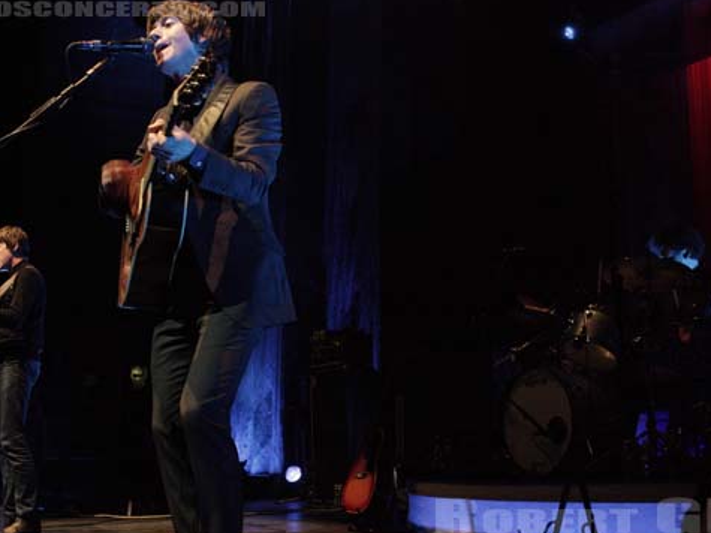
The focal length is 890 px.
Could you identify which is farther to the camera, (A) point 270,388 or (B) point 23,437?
(A) point 270,388

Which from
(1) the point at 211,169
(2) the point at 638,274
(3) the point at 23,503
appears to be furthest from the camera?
(2) the point at 638,274

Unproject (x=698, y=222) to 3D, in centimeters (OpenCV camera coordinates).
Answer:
(419, -54, 1097)

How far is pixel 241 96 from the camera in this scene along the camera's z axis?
2.73 m

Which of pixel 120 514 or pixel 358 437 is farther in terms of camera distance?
pixel 358 437

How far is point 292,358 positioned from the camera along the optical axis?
9170 mm

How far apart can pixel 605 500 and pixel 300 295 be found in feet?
16.9

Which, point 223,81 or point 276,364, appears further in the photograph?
point 276,364

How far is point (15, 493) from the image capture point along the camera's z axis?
16.8ft

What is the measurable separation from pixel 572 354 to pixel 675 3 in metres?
7.32

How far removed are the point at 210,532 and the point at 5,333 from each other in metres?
3.19

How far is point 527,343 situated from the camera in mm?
5913

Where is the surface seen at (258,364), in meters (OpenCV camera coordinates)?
(-1.05, 1.06, 9.52)

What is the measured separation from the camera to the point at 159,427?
2652 mm

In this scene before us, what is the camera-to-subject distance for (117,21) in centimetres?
1036

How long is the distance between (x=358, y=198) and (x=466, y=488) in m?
4.11

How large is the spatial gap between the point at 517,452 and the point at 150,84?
6557 millimetres

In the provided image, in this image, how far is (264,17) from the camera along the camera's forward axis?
10461 mm

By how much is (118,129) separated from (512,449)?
6.30m

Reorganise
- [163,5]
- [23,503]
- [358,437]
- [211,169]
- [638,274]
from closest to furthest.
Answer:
[211,169] < [163,5] < [23,503] < [638,274] < [358,437]

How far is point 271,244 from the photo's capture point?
2683 mm

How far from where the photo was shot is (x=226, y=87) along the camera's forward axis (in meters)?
2.79

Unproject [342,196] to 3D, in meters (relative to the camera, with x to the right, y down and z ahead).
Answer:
(-0.14, -0.69, 8.85)
